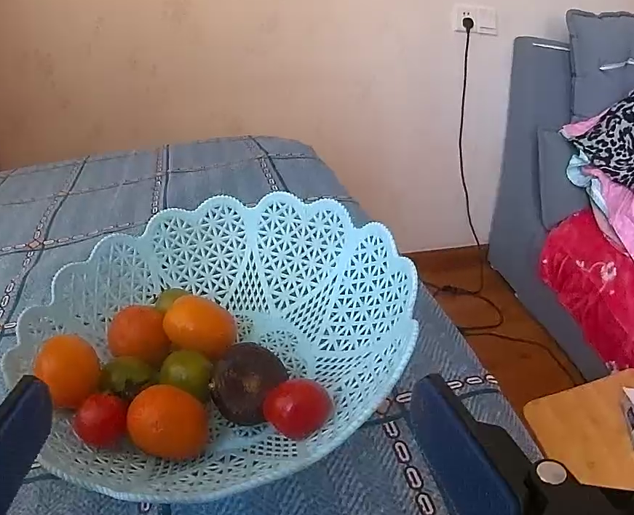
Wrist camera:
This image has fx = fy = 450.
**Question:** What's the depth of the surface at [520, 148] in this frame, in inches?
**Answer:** Roughly 53.3 inches

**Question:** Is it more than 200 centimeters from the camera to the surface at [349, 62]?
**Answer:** No

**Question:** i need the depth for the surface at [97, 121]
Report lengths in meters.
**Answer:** Roughly 1.053 meters

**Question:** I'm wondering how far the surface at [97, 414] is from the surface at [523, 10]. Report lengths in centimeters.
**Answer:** Roughly 149.1 centimeters

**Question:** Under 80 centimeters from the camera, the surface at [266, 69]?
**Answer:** No

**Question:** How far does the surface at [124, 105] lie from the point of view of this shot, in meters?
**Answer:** Roughly 1.051 meters

